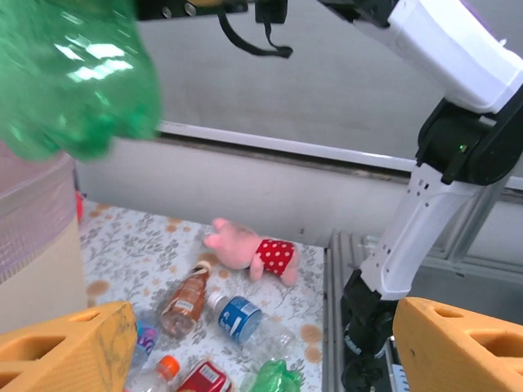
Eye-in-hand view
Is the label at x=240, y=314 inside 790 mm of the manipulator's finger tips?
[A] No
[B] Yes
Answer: [B] Yes
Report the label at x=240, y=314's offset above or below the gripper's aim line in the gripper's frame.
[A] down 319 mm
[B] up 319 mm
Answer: [A] down 319 mm
